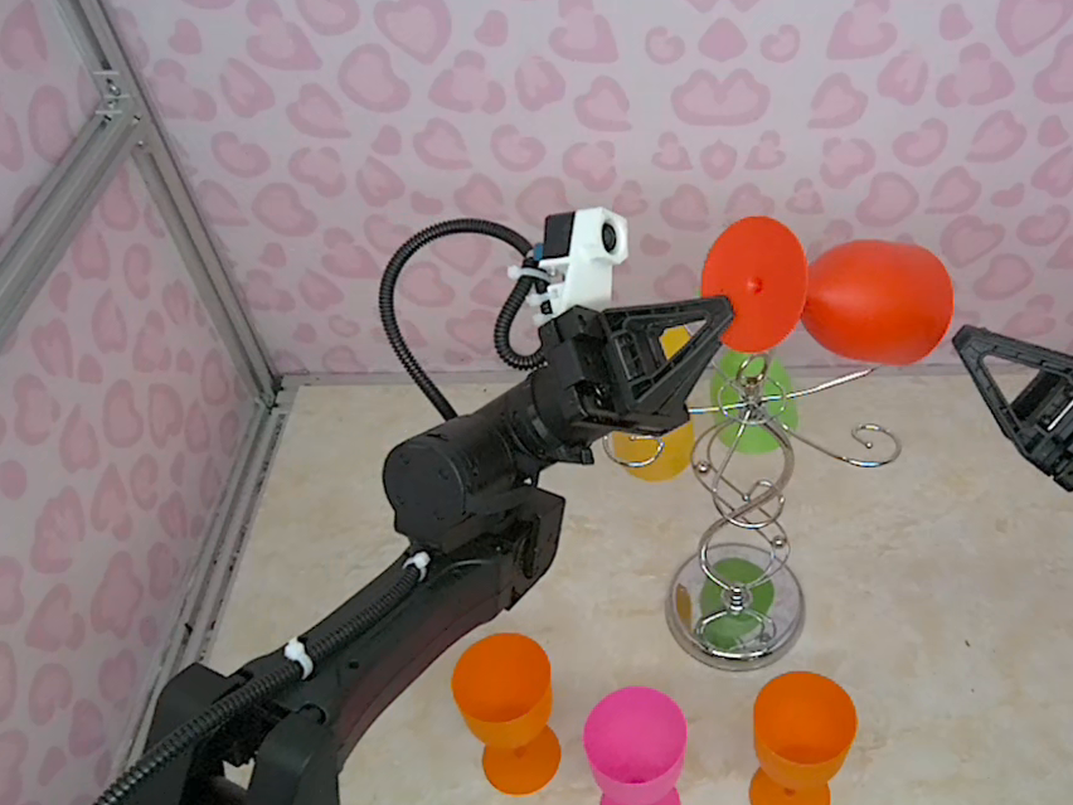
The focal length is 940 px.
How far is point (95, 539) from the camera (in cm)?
92.5
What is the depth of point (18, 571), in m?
0.829
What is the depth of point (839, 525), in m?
1.083
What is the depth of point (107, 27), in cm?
88.5
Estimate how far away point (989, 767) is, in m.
0.903
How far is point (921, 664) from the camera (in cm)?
97.2
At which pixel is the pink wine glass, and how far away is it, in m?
(639, 733), 0.774 m
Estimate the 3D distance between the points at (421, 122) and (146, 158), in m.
0.286
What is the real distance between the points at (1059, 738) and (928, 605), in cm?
18.0
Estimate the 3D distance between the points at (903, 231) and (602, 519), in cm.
49.0
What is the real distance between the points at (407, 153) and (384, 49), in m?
0.114
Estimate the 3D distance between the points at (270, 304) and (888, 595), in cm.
82.7
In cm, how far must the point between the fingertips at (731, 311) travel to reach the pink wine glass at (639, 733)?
39.3
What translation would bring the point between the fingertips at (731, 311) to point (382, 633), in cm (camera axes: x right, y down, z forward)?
-19.5, 18.1, -2.0
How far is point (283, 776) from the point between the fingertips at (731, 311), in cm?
33.3
